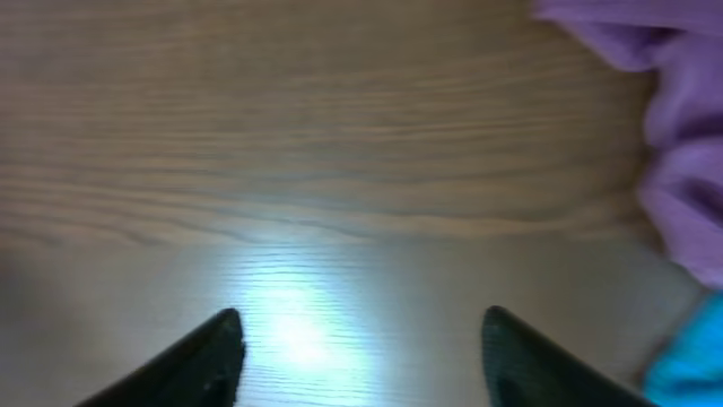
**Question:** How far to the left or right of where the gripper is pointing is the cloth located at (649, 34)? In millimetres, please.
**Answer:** In the left-right direction, the cloth located at (649, 34) is displaced from the claw by 176 millimeters right.

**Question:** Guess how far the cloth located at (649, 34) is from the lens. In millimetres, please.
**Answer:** The range from the camera to the cloth located at (649, 34) is 221 millimeters.

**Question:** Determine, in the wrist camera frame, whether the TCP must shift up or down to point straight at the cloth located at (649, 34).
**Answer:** Per the wrist feed, pointing the jaws at the cloth located at (649, 34) needs a move up.

